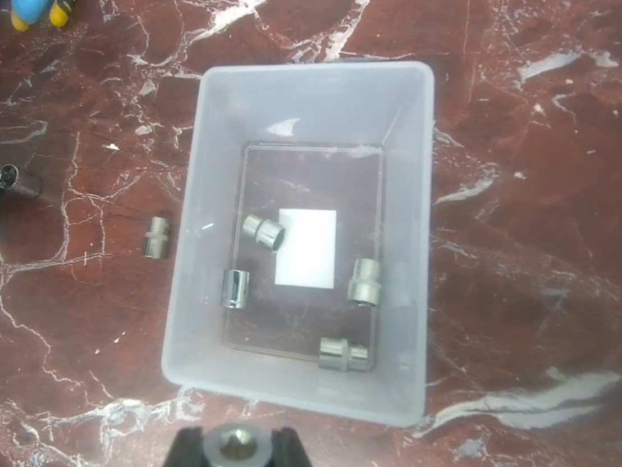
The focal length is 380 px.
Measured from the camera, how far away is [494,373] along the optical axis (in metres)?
0.229

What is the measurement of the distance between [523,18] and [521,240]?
131 mm

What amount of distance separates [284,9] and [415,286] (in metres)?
0.209

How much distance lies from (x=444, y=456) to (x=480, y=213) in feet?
0.414

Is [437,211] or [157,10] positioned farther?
[157,10]

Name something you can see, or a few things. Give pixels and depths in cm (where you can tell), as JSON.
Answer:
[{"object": "storage box", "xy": [286, 395]}, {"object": "socket", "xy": [237, 450], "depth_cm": 8.1}]

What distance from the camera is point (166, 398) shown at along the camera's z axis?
0.743 ft

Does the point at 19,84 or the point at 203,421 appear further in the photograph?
the point at 19,84

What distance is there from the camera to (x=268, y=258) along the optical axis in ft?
0.787

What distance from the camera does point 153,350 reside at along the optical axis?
9.13 inches

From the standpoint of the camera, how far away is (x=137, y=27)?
277 mm

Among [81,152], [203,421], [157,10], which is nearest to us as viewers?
[203,421]

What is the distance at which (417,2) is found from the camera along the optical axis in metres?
0.272

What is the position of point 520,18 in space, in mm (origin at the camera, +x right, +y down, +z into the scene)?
(125, -124, 267)

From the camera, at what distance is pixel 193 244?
0.180 meters

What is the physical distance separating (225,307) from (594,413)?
0.647ft

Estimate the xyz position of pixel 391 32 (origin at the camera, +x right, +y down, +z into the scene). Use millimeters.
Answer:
(50, -125, 269)

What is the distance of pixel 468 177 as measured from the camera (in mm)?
249
